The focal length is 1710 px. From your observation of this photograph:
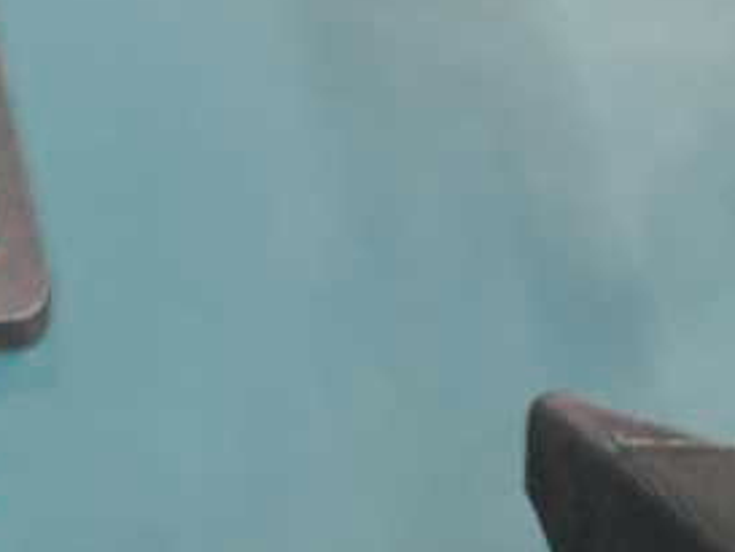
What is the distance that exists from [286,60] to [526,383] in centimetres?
10.0

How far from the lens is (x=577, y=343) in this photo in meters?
0.358

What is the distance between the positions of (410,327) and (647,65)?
0.369 ft

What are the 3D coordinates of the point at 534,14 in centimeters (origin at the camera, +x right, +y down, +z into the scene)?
(4.1, -6.4, 42.8)

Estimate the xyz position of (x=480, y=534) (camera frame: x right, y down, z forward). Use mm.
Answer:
(21, 48, 320)

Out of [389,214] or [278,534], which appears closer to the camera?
[278,534]

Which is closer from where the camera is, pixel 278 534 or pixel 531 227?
pixel 278 534

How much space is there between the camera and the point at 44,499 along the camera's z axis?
303 millimetres

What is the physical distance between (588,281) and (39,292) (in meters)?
0.120

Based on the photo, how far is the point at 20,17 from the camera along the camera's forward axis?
385 millimetres

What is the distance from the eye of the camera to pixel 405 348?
34.6cm

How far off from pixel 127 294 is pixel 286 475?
5.1 centimetres

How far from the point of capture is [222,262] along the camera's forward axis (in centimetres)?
35.0

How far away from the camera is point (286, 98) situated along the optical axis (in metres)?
0.387

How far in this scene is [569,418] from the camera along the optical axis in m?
0.155

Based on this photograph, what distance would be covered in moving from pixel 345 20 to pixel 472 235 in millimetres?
70

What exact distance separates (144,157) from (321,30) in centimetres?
6.4

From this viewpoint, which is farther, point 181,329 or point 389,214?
point 389,214

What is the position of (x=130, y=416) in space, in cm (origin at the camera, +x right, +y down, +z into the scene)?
(-4.4, 2.6, 31.9)

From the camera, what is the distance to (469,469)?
0.329 metres

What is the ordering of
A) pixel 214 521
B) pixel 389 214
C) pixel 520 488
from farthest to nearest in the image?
pixel 389 214 → pixel 520 488 → pixel 214 521

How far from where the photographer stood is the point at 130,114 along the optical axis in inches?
14.68

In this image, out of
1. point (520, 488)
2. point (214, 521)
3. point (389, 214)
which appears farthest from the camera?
point (389, 214)
